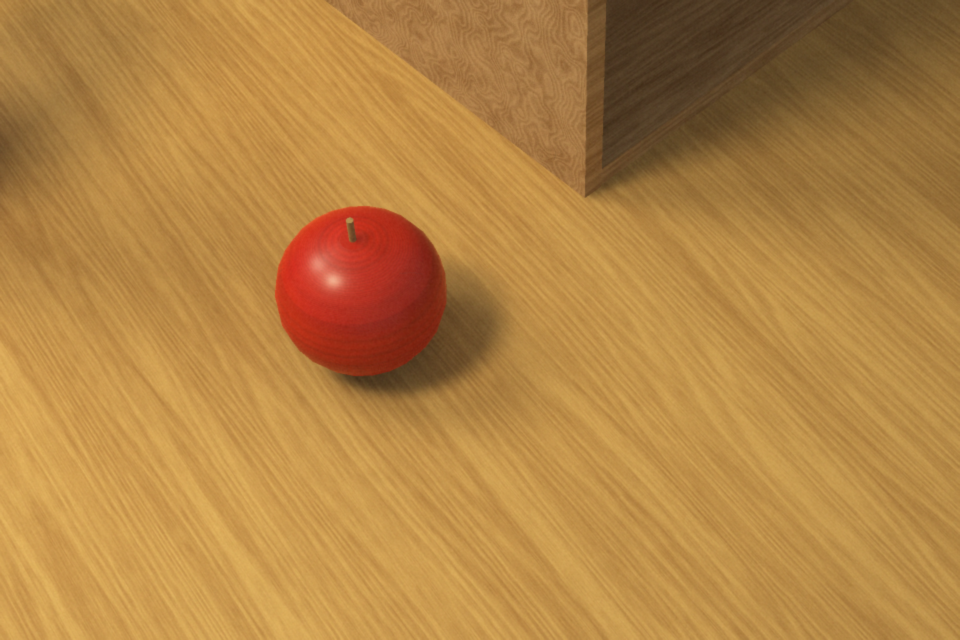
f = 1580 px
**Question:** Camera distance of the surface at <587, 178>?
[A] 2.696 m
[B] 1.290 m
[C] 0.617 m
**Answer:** C

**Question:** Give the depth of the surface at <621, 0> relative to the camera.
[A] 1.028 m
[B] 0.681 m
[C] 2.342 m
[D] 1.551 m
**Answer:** B

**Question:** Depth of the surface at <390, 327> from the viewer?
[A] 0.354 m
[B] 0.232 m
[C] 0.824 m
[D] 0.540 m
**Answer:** D

